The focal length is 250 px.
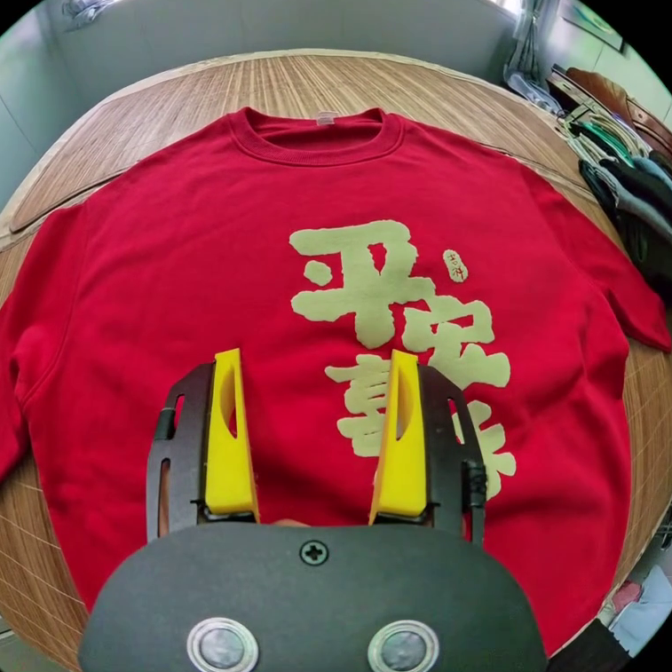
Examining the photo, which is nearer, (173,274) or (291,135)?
(173,274)

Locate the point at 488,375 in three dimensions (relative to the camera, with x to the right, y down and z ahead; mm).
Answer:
(106, 25, 154)

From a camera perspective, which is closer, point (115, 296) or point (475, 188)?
point (115, 296)

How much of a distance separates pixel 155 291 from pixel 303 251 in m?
0.113

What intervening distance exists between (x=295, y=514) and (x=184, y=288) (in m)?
0.166

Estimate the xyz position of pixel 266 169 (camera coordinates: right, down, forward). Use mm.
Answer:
(-61, -158, 203)

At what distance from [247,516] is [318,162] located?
26.7 cm

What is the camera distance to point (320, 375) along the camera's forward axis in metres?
0.144

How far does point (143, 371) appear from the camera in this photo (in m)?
0.135

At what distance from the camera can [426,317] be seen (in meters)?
0.165

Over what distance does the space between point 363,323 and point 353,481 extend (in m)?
0.095

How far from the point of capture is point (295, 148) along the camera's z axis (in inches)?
8.63

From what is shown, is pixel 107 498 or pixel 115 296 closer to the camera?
pixel 107 498

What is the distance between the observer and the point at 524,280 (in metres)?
0.184

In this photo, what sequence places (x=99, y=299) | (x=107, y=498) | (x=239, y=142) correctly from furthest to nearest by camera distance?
(x=239, y=142) > (x=99, y=299) > (x=107, y=498)

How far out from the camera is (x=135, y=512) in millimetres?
103

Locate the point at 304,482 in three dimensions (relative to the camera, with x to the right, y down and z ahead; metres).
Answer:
(-0.017, 0.081, 0.123)

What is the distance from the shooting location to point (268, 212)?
185 mm

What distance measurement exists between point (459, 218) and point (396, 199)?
6.1cm

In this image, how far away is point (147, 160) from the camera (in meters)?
0.197

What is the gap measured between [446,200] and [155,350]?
275mm

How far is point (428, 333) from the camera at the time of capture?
16.0cm

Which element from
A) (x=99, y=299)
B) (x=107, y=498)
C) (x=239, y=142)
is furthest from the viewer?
(x=239, y=142)
